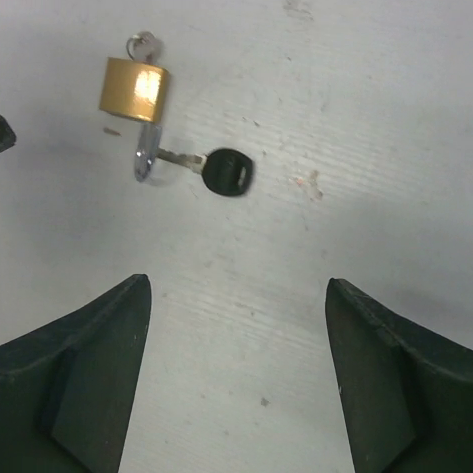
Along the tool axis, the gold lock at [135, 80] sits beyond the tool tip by 14.2 centimetres.
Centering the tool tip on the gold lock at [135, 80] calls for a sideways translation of 5.9 centimetres left.
